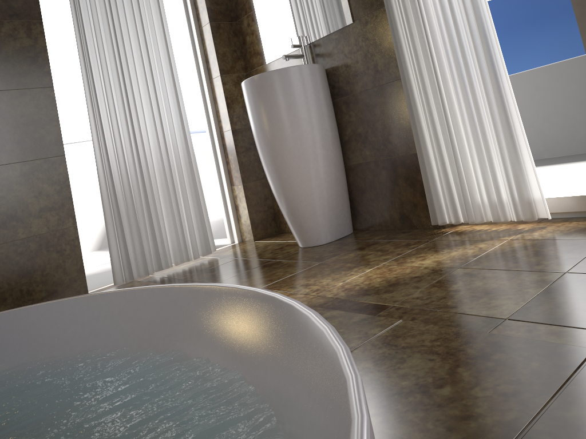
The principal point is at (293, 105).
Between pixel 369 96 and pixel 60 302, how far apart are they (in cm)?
164

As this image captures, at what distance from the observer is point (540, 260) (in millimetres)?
1490

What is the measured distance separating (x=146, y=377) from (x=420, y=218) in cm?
161

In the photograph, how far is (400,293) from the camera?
4.81 ft

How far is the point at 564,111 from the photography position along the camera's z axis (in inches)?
167

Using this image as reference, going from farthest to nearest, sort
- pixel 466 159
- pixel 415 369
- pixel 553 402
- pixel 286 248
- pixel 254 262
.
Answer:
pixel 286 248 → pixel 254 262 → pixel 466 159 → pixel 415 369 → pixel 553 402

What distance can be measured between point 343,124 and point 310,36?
536 millimetres

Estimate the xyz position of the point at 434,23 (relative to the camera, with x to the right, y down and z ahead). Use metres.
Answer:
(0.61, -0.36, 2.15)

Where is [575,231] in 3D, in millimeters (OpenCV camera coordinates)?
(983, 438, 1718)

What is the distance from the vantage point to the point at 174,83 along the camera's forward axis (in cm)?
291

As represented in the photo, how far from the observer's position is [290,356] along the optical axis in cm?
79

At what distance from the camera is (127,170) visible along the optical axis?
262 cm

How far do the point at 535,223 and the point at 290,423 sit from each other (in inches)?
62.9

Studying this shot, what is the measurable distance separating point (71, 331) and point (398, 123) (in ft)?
5.30

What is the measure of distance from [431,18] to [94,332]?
1.71m

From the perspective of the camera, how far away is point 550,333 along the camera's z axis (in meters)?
1.01

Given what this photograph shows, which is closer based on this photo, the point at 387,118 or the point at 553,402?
the point at 553,402

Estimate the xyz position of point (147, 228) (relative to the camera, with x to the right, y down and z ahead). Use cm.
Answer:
(-78, 66, 266)

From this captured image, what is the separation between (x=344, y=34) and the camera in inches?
102

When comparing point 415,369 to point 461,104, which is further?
point 461,104

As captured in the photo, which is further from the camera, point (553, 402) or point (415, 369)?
point (415, 369)

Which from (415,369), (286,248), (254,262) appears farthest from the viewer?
(286,248)

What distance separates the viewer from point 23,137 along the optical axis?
7.88ft
